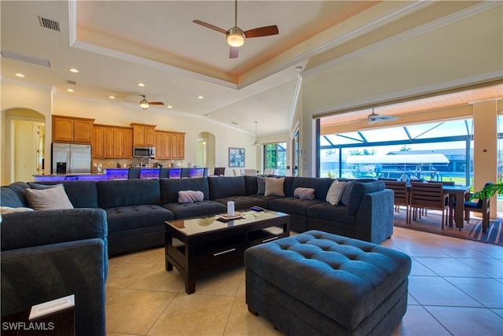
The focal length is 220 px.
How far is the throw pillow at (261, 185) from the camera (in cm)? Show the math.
Edges: (261, 176), (261, 195)
True size ≈ 39.9 cm
Apparent size = 195 - 176 = 19 px
Depth = focal length * true size / apparent size = 220 * 39.9 / 19 = 462.0 cm
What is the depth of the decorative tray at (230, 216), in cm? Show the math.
Edges: (216, 219), (243, 214)
True size ≈ 33.2 cm
Apparent size = sqrt((243 - 216)^2 + (219 - 214)^2) = 27 px
Depth = focal length * true size / apparent size = 220 * 33.2 / 27 = 270.5 cm
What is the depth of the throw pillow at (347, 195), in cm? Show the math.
Edges: (350, 180), (343, 205)
True size ≈ 38.6 cm
Apparent size = sqrt((350 - 343)^2 + (205 - 180)^2) = 26 px
Depth = focal length * true size / apparent size = 220 * 38.6 / 26 = 326.6 cm
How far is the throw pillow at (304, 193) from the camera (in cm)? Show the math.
Edges: (293, 192), (314, 194)
True size ≈ 38.4 cm
Apparent size = sqrt((314 - 293)^2 + (194 - 192)^2) = 21 px
Depth = focal length * true size / apparent size = 220 * 38.4 / 21 = 402.3 cm
